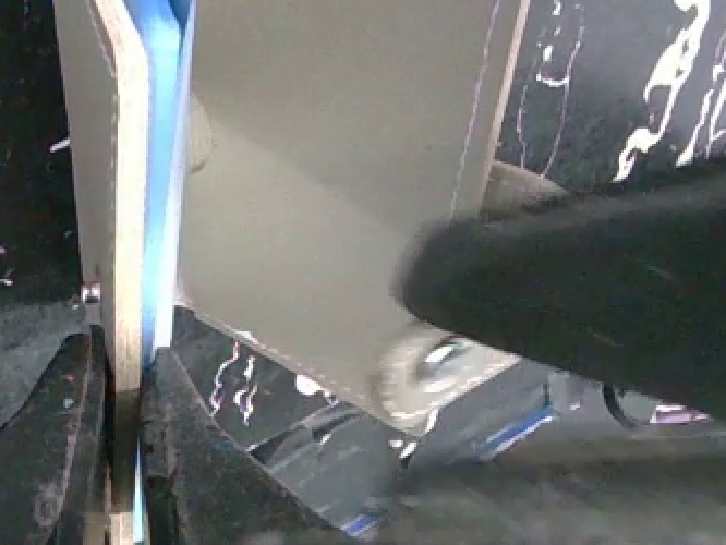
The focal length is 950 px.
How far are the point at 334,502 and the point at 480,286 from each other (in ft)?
0.83

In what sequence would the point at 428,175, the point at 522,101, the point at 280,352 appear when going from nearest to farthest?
the point at 428,175
the point at 280,352
the point at 522,101

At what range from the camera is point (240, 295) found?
0.638ft

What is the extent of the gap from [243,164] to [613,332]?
7.8 centimetres

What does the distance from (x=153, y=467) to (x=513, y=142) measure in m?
0.23

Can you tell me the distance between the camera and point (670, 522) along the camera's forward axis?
0.292 feet

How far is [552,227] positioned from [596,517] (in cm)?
3.5

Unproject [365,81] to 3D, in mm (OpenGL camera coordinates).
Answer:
(0, 30, -149)

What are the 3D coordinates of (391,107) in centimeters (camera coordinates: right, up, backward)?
(0.4, 2.5, -14.9)

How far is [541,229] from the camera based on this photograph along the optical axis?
0.11 m

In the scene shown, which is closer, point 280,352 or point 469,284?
point 469,284

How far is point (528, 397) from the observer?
41.4 cm

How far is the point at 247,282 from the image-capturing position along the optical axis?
19.1 centimetres

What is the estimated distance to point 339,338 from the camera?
0.601ft

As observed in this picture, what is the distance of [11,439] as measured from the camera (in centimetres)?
9.4

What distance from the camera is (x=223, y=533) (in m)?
0.07

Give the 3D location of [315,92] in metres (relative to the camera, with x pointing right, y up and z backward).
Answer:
(-0.008, 0.029, -0.156)

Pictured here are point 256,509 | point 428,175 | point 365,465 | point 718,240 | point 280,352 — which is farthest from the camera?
point 365,465

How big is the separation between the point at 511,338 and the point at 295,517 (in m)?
0.05

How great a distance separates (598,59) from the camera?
0.31 meters

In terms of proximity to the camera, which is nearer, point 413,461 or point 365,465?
point 365,465

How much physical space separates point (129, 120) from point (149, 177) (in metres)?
0.02

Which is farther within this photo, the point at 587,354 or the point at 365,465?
the point at 365,465
